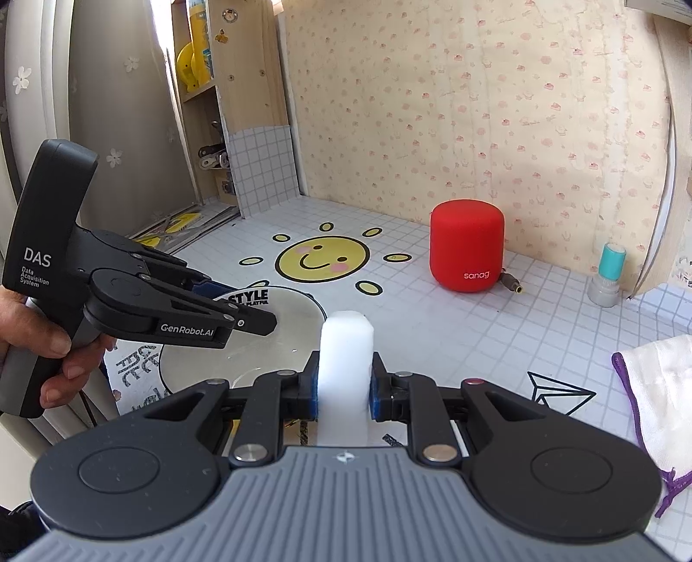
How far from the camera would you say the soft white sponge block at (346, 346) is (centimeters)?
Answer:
10.6 cm.
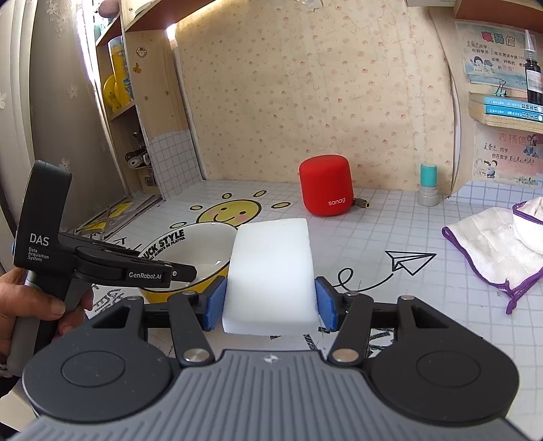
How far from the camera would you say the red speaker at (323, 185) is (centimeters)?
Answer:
35.1 cm.
